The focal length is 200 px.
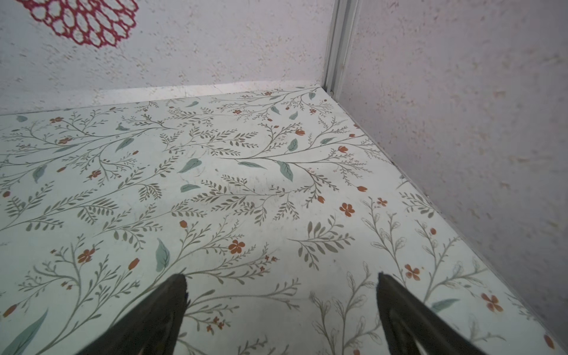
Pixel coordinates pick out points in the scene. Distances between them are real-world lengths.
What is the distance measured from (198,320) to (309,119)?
0.307 meters

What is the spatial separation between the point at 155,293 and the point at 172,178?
20.1 centimetres

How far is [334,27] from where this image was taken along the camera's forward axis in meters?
0.423

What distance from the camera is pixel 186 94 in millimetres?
438

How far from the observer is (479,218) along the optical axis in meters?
0.240

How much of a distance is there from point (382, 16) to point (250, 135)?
0.289 m

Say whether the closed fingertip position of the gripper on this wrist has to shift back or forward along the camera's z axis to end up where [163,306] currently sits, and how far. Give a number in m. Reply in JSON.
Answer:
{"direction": "back", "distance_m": 0.017}

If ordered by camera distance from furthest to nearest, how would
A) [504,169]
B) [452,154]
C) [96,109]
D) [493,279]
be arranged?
1. [96,109]
2. [452,154]
3. [504,169]
4. [493,279]

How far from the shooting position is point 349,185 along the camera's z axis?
0.254m

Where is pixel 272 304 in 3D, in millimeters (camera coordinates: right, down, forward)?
(-9, 102, 163)

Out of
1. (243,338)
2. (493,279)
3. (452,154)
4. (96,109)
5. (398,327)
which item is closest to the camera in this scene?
(398,327)

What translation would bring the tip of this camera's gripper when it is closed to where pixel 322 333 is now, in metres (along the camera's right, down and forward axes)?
(0.032, 0.065, 0.057)

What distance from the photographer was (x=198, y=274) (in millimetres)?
178

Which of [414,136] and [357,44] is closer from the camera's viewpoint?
[414,136]

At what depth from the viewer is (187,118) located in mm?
348

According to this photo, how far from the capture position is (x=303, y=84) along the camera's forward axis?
1.615 ft

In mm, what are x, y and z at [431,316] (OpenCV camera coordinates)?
(51, 46, 67)

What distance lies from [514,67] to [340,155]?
0.188m

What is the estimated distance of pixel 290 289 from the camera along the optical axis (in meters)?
0.172

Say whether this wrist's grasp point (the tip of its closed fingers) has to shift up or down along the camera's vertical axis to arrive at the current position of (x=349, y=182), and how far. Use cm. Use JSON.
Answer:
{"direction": "up", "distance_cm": 3.8}

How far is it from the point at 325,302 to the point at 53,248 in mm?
258

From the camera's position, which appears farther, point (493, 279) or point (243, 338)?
point (493, 279)

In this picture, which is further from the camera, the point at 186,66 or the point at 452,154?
the point at 186,66

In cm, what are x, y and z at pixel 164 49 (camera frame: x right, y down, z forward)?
(-23.1, -22.4, 38.5)

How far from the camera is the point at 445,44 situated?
0.814 feet

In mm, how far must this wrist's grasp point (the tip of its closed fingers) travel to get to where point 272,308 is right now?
86

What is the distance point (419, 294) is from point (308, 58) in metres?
0.460
